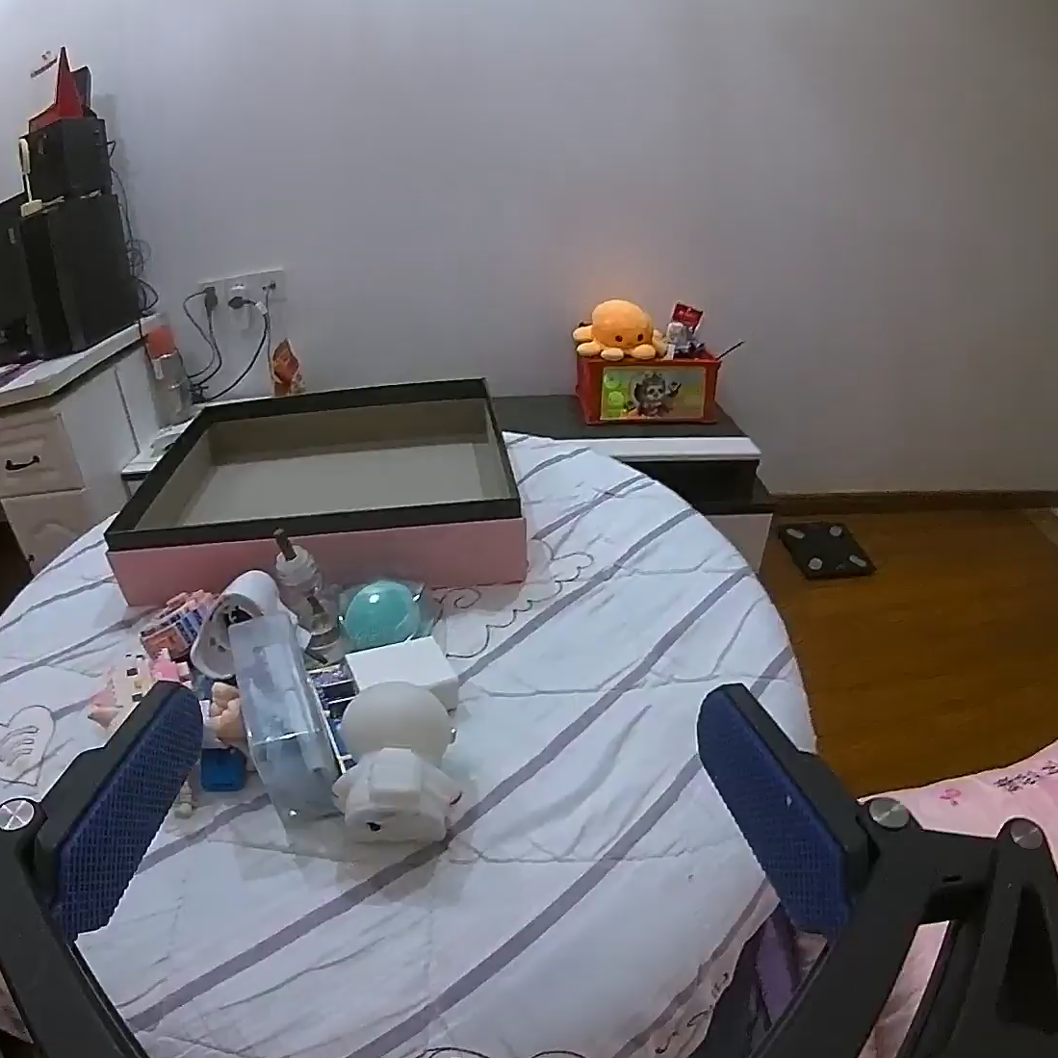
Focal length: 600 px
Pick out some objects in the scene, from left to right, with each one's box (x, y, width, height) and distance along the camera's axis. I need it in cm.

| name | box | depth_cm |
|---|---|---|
| black speaker | [21, 194, 118, 165] | 112.6 |
| black speaker | [25, 116, 87, 85] | 97.5 |
| pink open box | [106, 379, 421, 227] | 49.2 |
| clear plastic case | [229, 614, 114, 206] | 21.8 |
| turquoise ball | [343, 580, 77, 70] | 32.7 |
| white box | [347, 636, 112, 76] | 29.6 |
| orange octopus plush | [574, 299, 92, 62] | 122.3 |
| black bathroom scale | [779, 521, 97, 59] | 145.8 |

